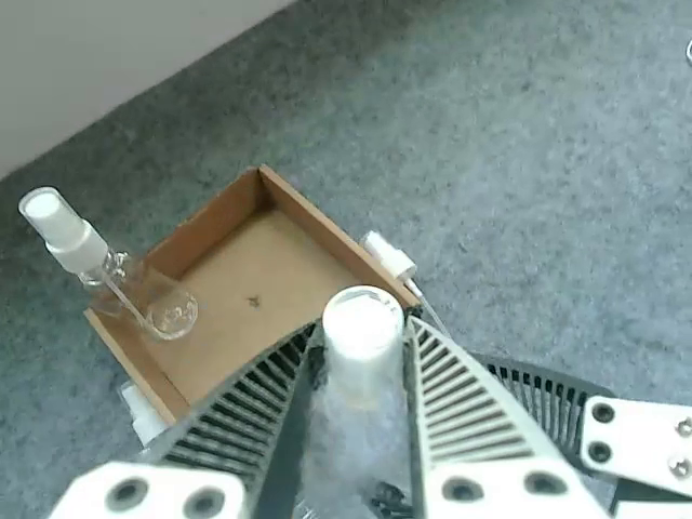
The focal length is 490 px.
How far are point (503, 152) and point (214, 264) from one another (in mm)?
235

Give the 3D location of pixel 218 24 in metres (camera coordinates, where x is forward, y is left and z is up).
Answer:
(0.436, 0.113, 0.209)

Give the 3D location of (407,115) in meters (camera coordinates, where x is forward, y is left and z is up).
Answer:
(0.400, -0.050, 0.118)

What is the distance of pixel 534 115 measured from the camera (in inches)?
15.26

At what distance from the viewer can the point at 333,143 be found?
0.395m

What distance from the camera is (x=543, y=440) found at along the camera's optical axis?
0.086 metres

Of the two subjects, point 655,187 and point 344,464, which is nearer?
point 344,464

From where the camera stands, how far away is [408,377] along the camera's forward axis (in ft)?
0.380

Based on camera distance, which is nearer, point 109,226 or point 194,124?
point 109,226

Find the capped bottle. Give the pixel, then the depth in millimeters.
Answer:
(98, 265), 249 millimeters

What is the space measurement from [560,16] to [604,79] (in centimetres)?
7.7

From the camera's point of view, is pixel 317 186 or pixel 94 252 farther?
pixel 317 186

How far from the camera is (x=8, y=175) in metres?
0.413

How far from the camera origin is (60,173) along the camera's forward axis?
0.409 m

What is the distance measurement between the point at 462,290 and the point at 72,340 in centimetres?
27.6

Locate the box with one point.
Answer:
[250, 293]

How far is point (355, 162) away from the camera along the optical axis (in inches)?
15.18

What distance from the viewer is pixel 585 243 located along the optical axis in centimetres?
34.0

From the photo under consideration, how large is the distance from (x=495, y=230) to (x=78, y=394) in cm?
31.0
